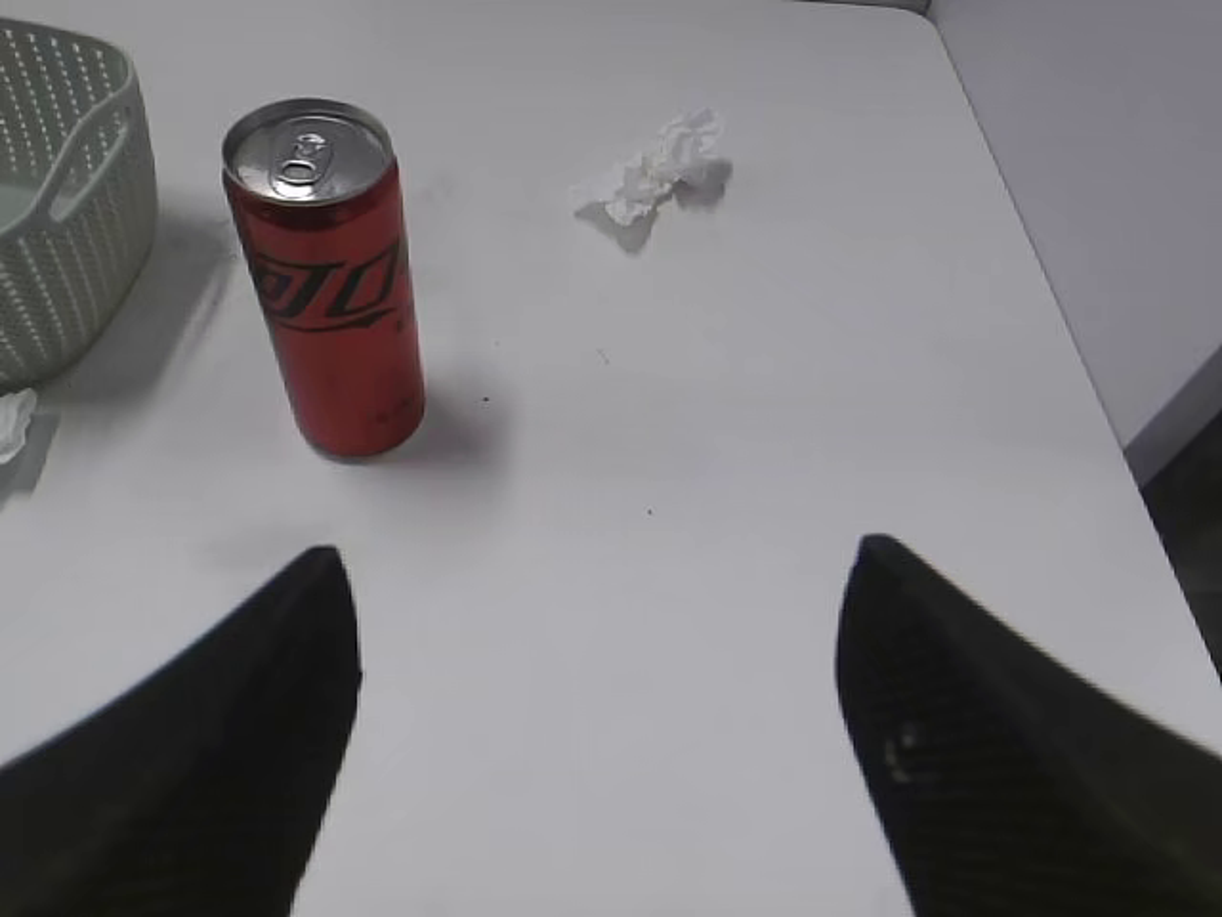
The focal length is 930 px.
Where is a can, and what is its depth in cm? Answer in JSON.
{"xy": [312, 167], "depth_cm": 29.6}
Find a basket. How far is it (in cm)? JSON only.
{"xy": [79, 182], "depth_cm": 38.8}
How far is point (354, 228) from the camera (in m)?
0.299
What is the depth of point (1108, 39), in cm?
44.8
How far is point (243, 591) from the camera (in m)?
0.351
